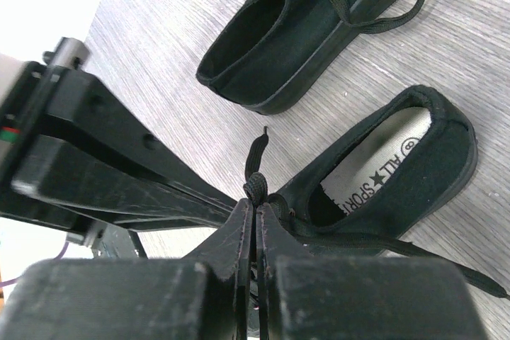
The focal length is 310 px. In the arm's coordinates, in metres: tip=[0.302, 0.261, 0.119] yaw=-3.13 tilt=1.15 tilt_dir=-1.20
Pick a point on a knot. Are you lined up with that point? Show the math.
Knot: at (256, 185)
Where the gripper would land if lowered straight down: (295, 207)
Offset right in the picture ≈ 0.011 m (measured in the arm's xy plane; from this camera angle, the point appears left of the landing spot)
Offset up in the picture ≈ 0.008 m
Picture right, in the arm's axes = (cos(yaw), sin(yaw)) = (cos(-3.13), sin(-3.13)) = (-1.000, -0.012)
Picture up, in the arm's axes = (-sin(yaw), cos(yaw)) = (0.012, -1.000)
Move = offset right × picture right + offset up × picture up = 0.011 × (-1.000, -0.012) + 0.008 × (0.012, -1.000) = (-0.011, -0.008) m
New position = tip + move = (0.302, 0.261) + (-0.011, -0.008) = (0.291, 0.253) m
Distance to move = √((-0.011)² + (-0.008)²) = 0.014 m
Lined up (within 0.02 m)? 0.014 < 0.02, so yes
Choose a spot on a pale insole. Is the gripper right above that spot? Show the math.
Pale insole: at (360, 175)
Where the gripper would land if lowered straight down: (295, 207)
Offset right in the picture ≈ 0.021 m
Offset up in the picture ≈ 0.023 m
Picture right, in the arm's axes = (cos(yaw), sin(yaw)) = (cos(-3.13), sin(-3.13)) = (-1.000, -0.012)
Picture up, in the arm's axes = (-sin(yaw), cos(yaw)) = (0.012, -1.000)
Move = offset right × picture right + offset up × picture up = 0.021 × (-1.000, -0.012) + 0.023 × (0.012, -1.000) = (-0.021, -0.023) m
New position = tip + move = (0.302, 0.261) + (-0.021, -0.023) = (0.281, 0.238) m
Distance to move = √((-0.021)² + (-0.023)²) = 0.031 m
Lined up (within 0.02 m)? 0.031 ≥ 0.02, so no
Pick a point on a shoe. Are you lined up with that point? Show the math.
Shoe: at (282, 38)
Where the gripper would land if lowered straight down: (295, 207)
Offset right in the picture ≈ -0.020 m
Offset up in the picture ≈ 0.122 m
Picture right, in the arm's axes = (cos(yaw), sin(yaw)) = (cos(-3.13), sin(-3.13)) = (-1.000, -0.012)
Picture up, in the arm's axes = (-sin(yaw), cos(yaw)) = (0.012, -1.000)
Move = offset right × picture right + offset up × picture up = -0.020 × (-1.000, -0.012) + 0.122 × (0.012, -1.000) = (0.021, -0.122) m
New position = tip + move = (0.302, 0.261) + (0.021, -0.122) = (0.323, 0.139) m
Distance to move = √(0.021² + (-0.122)²) = 0.124 m
Lined up (within 0.02 m)? 0.124 ≥ 0.02, so no
